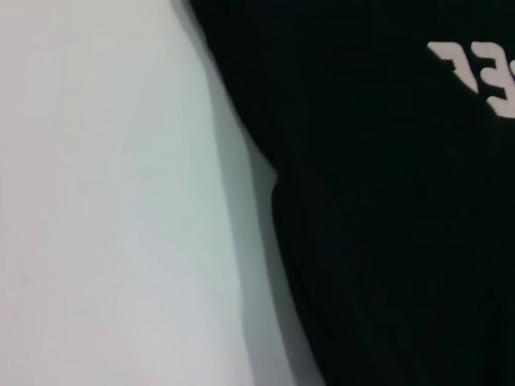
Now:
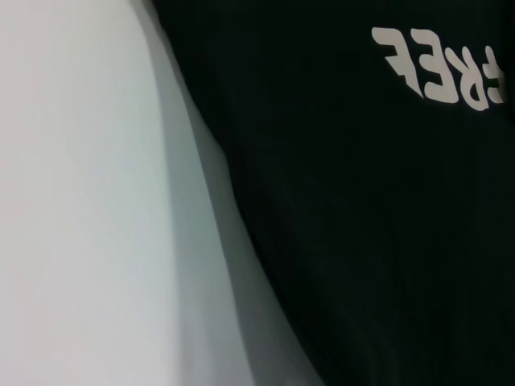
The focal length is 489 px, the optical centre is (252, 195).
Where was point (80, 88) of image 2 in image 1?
[146, 146]
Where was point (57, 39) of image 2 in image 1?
[125, 99]
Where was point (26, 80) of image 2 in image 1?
[98, 141]
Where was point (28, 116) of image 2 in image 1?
[99, 176]
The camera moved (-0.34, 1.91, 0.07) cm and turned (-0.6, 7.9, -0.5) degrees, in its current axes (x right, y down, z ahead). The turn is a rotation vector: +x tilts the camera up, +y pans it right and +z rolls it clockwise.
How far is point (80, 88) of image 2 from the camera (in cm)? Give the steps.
In image 1: (146, 146)
Lens distortion: small
With the camera's turn undone = (146, 146) rotated by (0.6, -7.9, 0.5) degrees = (73, 137)
Shift in y = 137 - 88 = 49 px
Pixels from centre = 137 - 195 = -58 px
Depth = (focal length * move down - pixels from centre * move ahead) / shift = (489 * 1.91 - (-58) * 0.07) / 49 = (933.99 - (-4.06)) / 49 = 938.05 / 49 = 19.1 cm
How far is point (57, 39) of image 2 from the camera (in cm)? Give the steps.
In image 1: (125, 99)
Lens distortion: small
With the camera's turn undone = (125, 99) rotated by (0.6, -7.9, 0.5) degrees = (50, 88)
Shift in y = 88 - 39 = 49 px
Pixels from centre = 88 - 195 = -107 px
Depth = (focal length * move down - pixels from centre * move ahead) / shift = (489 * 1.91 - (-107) * 0.07) / 49 = (933.99 - (-7.49)) / 49 = 941.48 / 49 = 19.2 cm
